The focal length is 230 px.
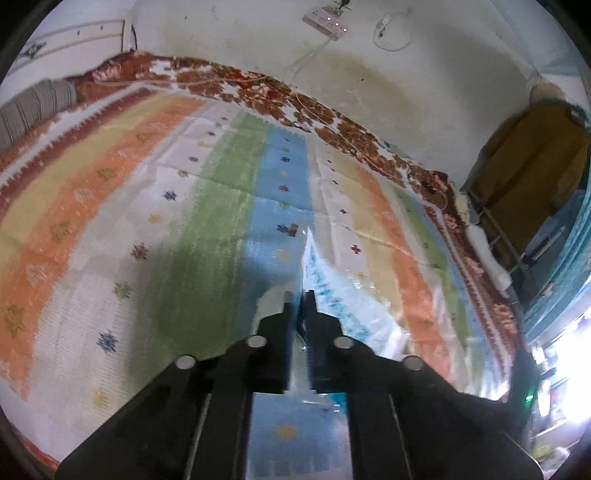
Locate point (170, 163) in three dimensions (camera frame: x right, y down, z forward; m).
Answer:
(-0.229, -0.144, 0.340)

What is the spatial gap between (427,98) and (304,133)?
712 millimetres

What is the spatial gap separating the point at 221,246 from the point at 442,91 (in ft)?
4.02

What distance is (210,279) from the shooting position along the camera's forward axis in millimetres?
252

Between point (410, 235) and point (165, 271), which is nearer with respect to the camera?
point (165, 271)

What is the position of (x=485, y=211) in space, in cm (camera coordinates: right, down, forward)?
(108.8, -19.1, 98.3)

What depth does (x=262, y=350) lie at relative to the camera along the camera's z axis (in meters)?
0.07

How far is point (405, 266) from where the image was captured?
0.48 m

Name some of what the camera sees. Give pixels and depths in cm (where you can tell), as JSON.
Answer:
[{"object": "striped cloth", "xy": [166, 221], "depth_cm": 26.9}, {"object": "blue-and-white mask wrapper", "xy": [332, 295]}]

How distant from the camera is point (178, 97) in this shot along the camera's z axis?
20.51 inches

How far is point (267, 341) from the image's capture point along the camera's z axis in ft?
0.26

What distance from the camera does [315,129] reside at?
0.78 m

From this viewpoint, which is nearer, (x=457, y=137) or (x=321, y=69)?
(x=321, y=69)

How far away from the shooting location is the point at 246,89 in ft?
2.39

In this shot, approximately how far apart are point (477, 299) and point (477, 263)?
313 mm

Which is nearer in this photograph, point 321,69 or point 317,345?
point 317,345

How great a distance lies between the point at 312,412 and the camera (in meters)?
0.20

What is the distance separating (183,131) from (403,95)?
3.217 ft
